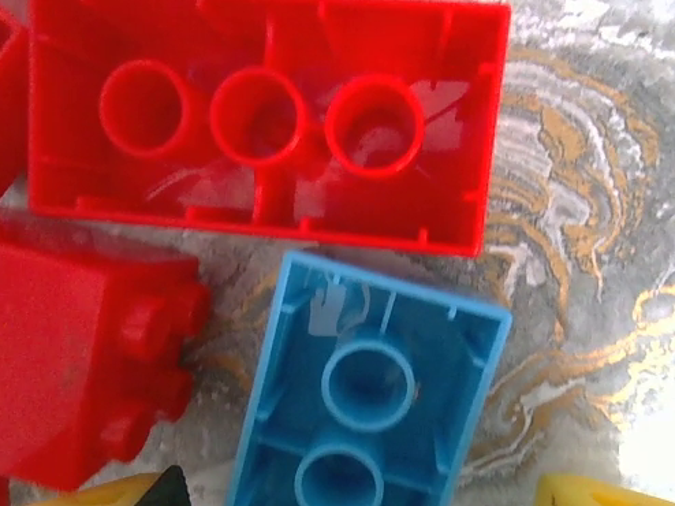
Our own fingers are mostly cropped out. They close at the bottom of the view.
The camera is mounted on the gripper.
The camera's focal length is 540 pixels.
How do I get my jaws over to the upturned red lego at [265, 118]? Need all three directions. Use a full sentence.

The move is 1.5 cm to the left, 6.1 cm up and 2.3 cm forward.

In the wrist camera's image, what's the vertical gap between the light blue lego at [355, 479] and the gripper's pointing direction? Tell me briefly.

Looks like 0.9 cm up.

